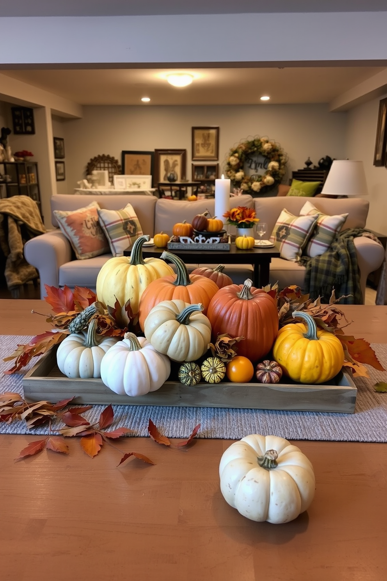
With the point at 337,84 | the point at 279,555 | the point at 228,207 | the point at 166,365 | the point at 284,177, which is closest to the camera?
the point at 279,555

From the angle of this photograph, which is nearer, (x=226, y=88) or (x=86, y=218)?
(x=86, y=218)

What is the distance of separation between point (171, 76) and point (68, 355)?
4.78m

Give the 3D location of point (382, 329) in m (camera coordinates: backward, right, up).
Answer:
(-1.29, 0.55, -0.11)

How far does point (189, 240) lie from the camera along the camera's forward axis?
9.69ft

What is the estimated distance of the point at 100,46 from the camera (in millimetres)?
3346

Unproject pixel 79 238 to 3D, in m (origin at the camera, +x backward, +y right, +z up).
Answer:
(-3.45, -0.89, 0.41)

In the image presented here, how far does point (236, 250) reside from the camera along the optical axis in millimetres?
2973

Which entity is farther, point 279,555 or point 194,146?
point 194,146

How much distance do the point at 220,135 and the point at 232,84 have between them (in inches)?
71.9

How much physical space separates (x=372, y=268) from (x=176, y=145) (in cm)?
525

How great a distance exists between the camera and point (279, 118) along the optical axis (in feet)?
24.3

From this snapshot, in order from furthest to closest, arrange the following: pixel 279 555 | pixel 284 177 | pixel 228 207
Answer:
1. pixel 284 177
2. pixel 228 207
3. pixel 279 555

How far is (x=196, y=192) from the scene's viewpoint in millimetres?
7398

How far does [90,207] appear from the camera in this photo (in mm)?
3623

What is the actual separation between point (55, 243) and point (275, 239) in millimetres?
1750

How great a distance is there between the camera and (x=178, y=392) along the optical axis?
0.85m

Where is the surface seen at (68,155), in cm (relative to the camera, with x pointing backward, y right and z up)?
(-786, -222, 240)

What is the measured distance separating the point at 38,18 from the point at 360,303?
3.18 meters

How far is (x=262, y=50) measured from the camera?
329 cm

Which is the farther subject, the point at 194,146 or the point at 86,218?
the point at 194,146

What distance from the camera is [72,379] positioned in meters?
0.85

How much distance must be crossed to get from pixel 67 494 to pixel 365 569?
400 millimetres
